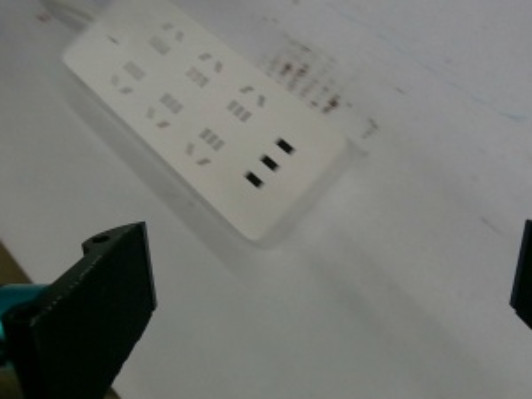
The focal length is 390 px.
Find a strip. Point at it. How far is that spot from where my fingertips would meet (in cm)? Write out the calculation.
Where the fingertips would meet: pixel (320, 234), depth ≈ 11.2 cm
Strip: pixel (208, 125), depth ≈ 24.9 cm
Forward = object depth - fingertip depth = 24.9 - 11.2 = 13.7 cm
Right of the fingertips ≈ -6.2 cm
Down from the fingertips ≈ -6.3 cm
Total distance = √(forward² + right² + down²) = √(13.7² + (-6.2)² + (-6.3)²) = 16.3 cm
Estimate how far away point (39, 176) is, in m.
0.30
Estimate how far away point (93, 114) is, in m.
0.30
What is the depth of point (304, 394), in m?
0.23
